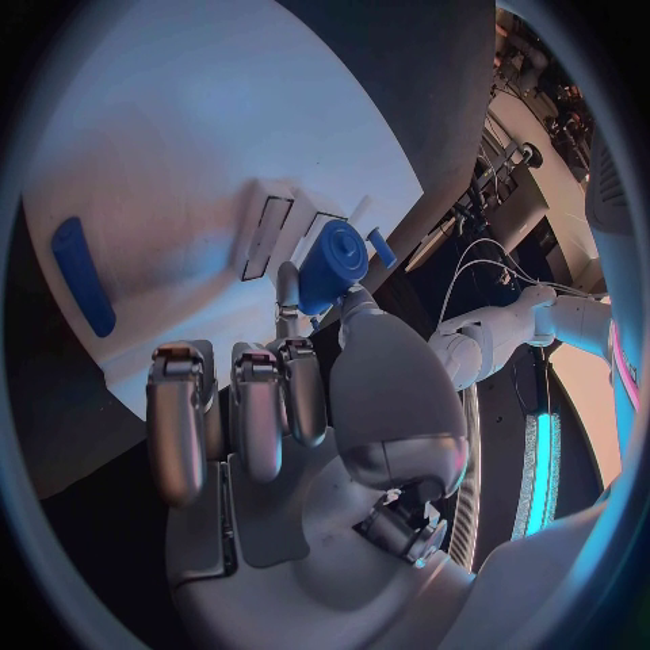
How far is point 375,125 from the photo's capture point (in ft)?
0.307

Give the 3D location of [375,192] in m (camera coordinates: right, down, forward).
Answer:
(0.055, -0.104, 0.159)

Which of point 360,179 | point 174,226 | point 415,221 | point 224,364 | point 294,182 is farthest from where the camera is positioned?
point 415,221

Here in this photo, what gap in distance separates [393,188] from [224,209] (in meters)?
0.180

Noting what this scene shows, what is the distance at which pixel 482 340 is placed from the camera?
0.832 feet

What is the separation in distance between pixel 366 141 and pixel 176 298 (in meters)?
0.156

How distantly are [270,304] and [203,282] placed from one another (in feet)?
0.319

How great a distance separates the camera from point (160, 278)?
79 mm

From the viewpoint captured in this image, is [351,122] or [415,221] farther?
[415,221]

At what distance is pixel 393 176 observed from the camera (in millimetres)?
156

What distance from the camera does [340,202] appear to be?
0.460 feet

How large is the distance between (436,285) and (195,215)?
113.37 inches

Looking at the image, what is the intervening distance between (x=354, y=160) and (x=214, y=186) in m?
0.096

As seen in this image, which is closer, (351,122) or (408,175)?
(351,122)

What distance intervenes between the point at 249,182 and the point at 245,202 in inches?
0.40

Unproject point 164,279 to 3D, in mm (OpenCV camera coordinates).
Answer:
(-90, -20, 82)

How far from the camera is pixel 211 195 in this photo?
0.231 feet

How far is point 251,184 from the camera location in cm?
8.1

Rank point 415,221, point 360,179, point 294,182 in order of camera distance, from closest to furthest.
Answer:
point 294,182
point 360,179
point 415,221

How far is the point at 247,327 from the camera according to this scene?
205 millimetres

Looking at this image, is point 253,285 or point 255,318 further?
point 255,318

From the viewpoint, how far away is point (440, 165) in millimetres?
208

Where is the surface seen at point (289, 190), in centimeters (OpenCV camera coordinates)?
(-1.9, -6.6, 10.0)
